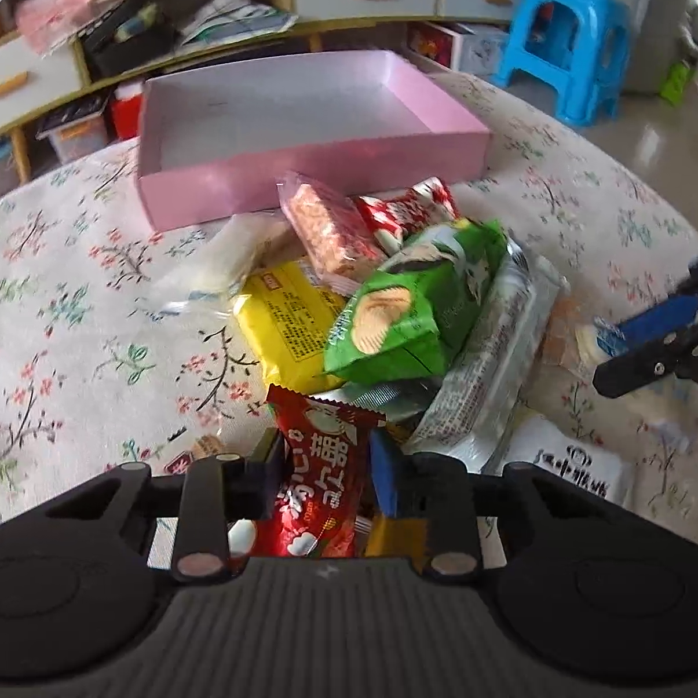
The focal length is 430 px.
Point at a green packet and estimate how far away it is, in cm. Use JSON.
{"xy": [405, 325], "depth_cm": 15.3}
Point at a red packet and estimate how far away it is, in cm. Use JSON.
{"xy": [427, 205], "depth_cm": 25.3}
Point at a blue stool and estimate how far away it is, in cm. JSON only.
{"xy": [582, 53], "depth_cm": 89.3}
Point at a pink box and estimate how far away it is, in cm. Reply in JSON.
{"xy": [360, 121], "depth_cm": 35.7}
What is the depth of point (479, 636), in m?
0.044
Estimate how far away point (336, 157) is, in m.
0.257
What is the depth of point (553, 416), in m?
0.198
